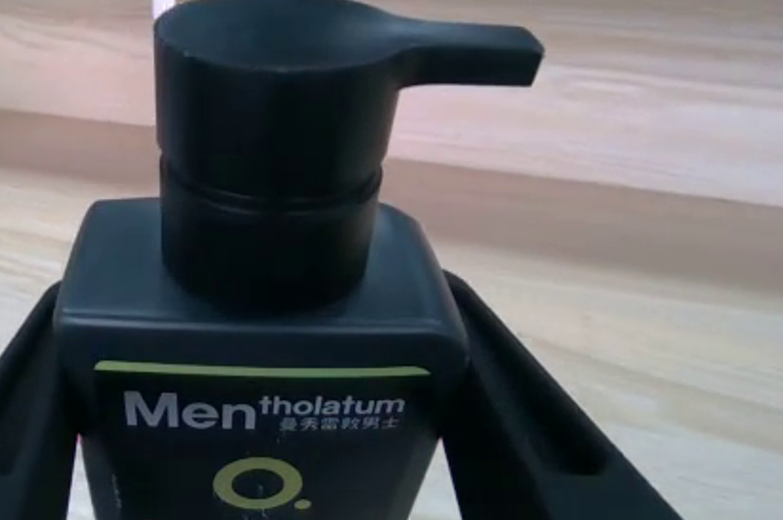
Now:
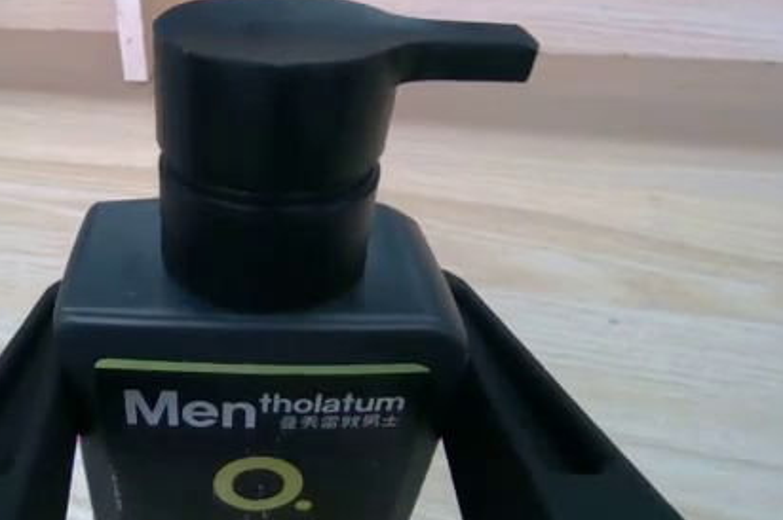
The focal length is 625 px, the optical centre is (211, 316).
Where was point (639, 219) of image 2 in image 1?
[567, 334]
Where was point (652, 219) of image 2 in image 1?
[578, 334]
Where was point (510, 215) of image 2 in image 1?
hidden
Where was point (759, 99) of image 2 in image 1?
[690, 234]
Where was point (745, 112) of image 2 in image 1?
[676, 246]
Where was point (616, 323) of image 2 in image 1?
hidden
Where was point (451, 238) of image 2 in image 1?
hidden
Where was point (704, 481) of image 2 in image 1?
out of view
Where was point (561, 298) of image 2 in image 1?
hidden
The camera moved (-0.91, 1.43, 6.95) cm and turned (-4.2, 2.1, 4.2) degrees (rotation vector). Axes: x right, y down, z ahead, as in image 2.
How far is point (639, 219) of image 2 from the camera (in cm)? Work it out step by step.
In image 1: (567, 334)
Lens distortion: small
With the camera's turn undone = (567, 334) rotated by (4.2, -2.1, -4.2) degrees = (537, 263)
Parallax in x = 537 − 639 = -102 px
Pixels from centre = 537 − 211 = 326 px
Depth = (focal length × move right − pixels from centre × move ahead) ÷ parallax = (625 × (-0.91) − 326 × 6.95) ÷ (-102) = (-568.75 − 2265.7) ÷ (-102) = -2834.45 ÷ (-102) = 27.8 cm
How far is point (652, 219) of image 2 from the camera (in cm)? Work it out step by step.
In image 1: (578, 334)
Lens distortion: small
With the camera's turn undone = (578, 334) rotated by (4.2, -2.1, -4.2) degrees = (547, 263)
Parallax in x = 547 − 652 = -105 px
Pixels from centre = 547 − 211 = 336 px
Depth = (focal length × move right − pixels from centre × move ahead) ÷ parallax = (625 × (-0.91) − 336 × 6.95) ÷ (-105) = (-568.75 − 2335.2) ÷ (-105) = -2903.95 ÷ (-105) = 27.7 cm
